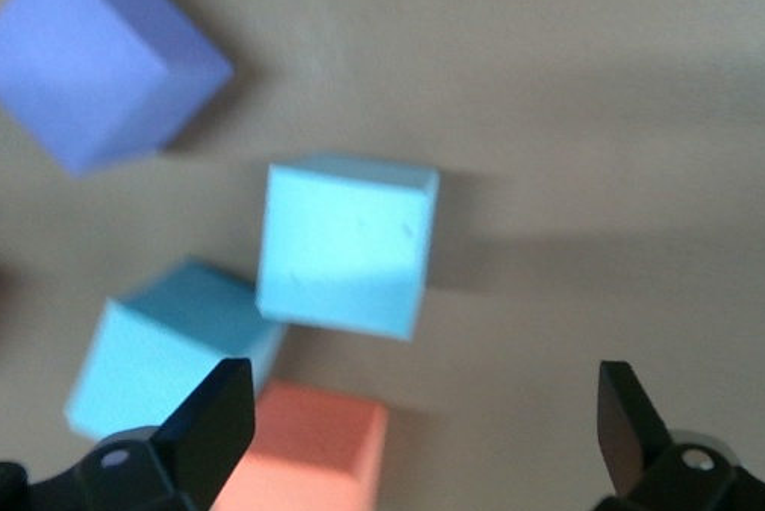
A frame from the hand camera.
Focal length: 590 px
Prompt: what's the in-plane offset to the orange cube at 308,475 from the tool tip's line
Response: left 5.4 cm and down 7.2 cm

Prompt: Find the distance between the purple block at 88,55 and the camera.
Response: 22.2 cm

Prompt: would 4 cm of forward travel leave the gripper short of the light blue matte foam cube at 347,229
Answer yes or no.
Response: yes

Prompt: From the fingertips, how far forward (along the gripper axis) is the orange cube at 308,475?
Response: 7.4 cm

Prompt: So if I just push forward from here, do I pass within 2.1 cm of the light blue matte foam cube at 347,229? Answer yes or no.
Response: no

